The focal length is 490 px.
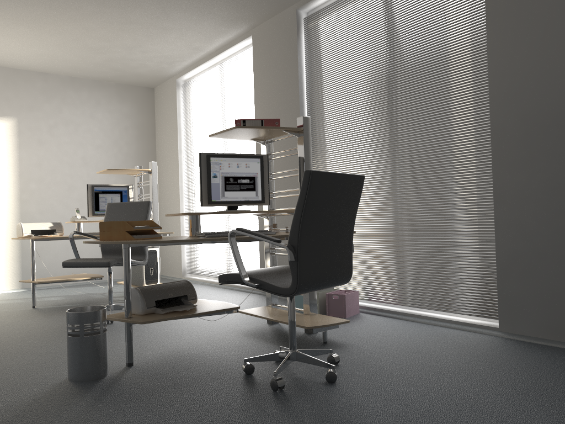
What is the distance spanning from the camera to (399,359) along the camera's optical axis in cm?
280

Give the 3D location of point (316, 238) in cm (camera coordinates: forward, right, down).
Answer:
(239, 17, 13)

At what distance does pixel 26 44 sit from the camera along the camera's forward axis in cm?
577

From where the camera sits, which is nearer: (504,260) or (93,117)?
(504,260)

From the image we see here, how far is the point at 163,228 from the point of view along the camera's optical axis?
760cm

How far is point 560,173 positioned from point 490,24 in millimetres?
1115

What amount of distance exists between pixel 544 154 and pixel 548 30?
75 centimetres

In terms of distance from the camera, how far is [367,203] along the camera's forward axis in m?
4.28

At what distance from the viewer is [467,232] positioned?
138 inches

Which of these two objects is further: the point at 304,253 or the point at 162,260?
the point at 162,260

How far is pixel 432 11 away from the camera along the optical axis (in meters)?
3.72

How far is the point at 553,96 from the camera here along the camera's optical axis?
2.97 metres

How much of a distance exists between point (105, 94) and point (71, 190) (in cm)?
153

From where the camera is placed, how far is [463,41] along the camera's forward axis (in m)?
3.52

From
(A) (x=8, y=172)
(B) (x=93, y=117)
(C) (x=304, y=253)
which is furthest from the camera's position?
(B) (x=93, y=117)

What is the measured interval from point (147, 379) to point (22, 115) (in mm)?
5372

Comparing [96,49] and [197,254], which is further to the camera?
[197,254]

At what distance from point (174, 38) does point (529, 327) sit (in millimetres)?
4754

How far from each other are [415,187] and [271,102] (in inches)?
82.0

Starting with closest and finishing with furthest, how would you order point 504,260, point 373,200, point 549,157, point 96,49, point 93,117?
point 549,157 → point 504,260 → point 373,200 → point 96,49 → point 93,117

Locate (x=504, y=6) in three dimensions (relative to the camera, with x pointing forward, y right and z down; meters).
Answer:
(3.20, 1.45, -1.34)

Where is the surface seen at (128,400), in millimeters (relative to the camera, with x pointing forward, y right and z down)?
(2291, -722, 882)

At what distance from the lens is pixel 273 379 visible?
236 centimetres
